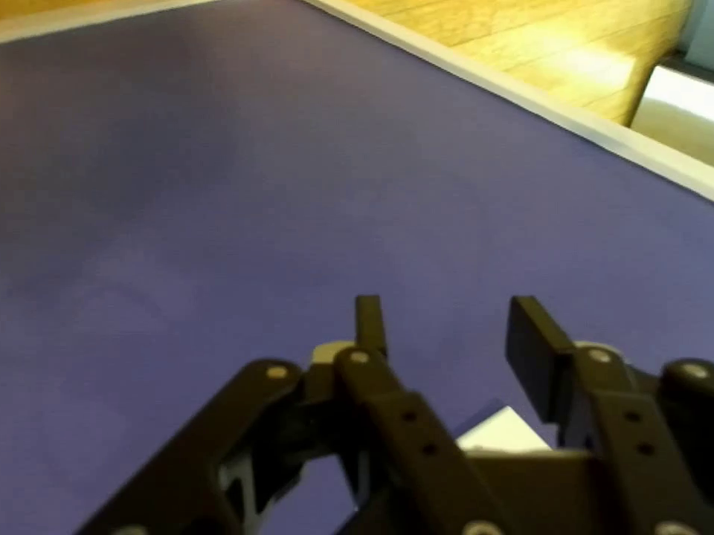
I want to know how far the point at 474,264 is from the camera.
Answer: 465 mm
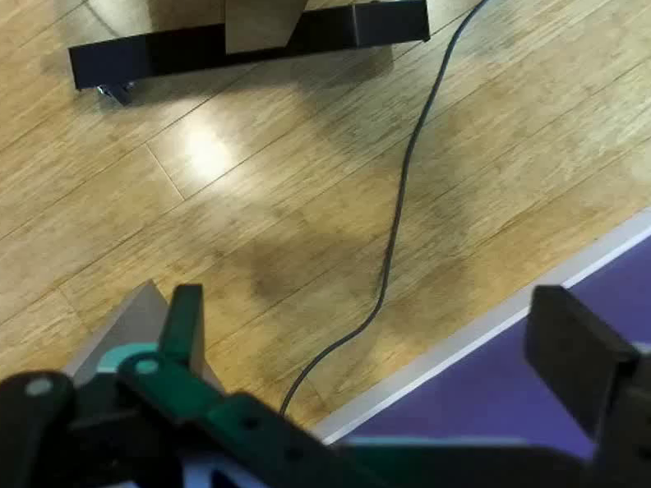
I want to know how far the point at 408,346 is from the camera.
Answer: 938 mm
